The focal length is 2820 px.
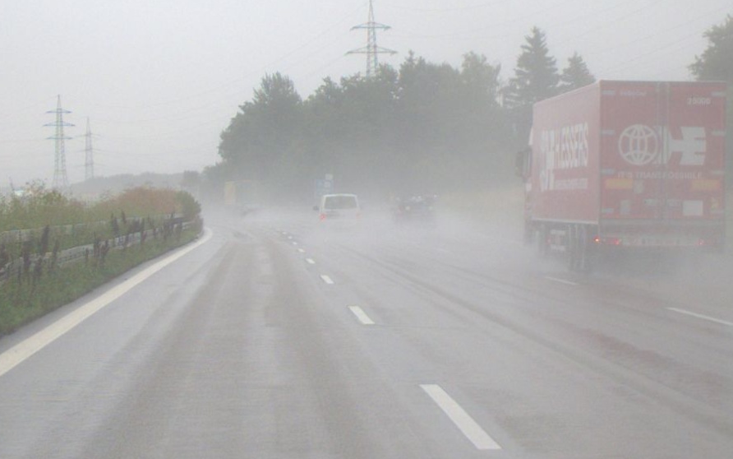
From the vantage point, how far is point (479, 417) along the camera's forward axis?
64.9ft

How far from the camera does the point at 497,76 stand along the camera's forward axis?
5662 centimetres

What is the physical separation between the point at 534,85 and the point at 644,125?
92.2 inches

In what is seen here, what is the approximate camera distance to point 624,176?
185 feet

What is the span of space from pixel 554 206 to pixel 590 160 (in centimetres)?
117

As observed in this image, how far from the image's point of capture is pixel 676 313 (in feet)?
185

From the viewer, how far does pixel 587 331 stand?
56609 mm

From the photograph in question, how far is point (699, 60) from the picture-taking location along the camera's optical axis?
5642 centimetres

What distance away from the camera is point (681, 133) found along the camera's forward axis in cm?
5643

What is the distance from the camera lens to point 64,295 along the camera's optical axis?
126ft

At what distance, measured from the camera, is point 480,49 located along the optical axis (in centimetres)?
5661

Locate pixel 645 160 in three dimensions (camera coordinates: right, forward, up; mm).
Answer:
(5567, 56347, 1356)

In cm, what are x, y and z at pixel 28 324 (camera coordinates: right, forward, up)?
(-397, 3299, -111)

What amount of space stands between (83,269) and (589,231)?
1560cm

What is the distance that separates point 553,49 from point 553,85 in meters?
0.72

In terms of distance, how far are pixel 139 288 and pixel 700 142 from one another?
46.5 ft

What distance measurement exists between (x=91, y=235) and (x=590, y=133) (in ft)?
38.9

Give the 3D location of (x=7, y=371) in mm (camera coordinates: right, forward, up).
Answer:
(-3188, 24936, -1252)
